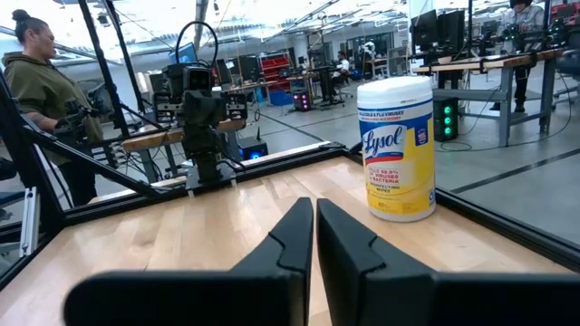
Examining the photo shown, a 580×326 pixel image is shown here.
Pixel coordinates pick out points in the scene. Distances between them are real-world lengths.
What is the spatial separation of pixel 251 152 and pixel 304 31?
3772 millimetres

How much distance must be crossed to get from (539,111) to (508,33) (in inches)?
39.62

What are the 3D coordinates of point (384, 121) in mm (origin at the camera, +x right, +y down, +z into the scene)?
(136, -59, 418)

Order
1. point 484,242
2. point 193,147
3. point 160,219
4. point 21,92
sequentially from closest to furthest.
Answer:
point 484,242, point 160,219, point 193,147, point 21,92

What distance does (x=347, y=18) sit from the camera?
5.511m

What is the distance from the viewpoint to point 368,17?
547.6 centimetres

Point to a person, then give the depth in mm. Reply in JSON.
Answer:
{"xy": [41, 82], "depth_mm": 1697}

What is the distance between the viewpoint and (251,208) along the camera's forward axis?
0.606 meters

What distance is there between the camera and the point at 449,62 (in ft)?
11.113

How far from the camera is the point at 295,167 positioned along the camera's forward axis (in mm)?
808

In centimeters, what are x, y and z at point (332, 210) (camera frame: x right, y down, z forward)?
(1.3, 1.5, 9.3)

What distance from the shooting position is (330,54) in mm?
5773

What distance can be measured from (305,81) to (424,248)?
18.836 ft

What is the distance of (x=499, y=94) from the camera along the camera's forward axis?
301.8cm

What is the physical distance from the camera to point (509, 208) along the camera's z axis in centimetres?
198.7

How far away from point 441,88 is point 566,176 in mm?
1746

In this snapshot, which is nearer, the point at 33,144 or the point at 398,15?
the point at 33,144

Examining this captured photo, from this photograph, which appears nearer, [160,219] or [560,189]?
[160,219]
